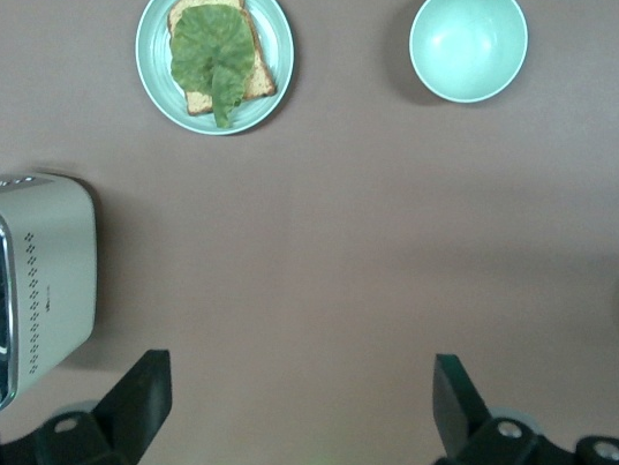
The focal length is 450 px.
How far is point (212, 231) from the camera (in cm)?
62.3
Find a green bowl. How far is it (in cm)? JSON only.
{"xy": [469, 30], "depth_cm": 55.1}
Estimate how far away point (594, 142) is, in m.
0.58
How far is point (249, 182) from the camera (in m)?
0.61
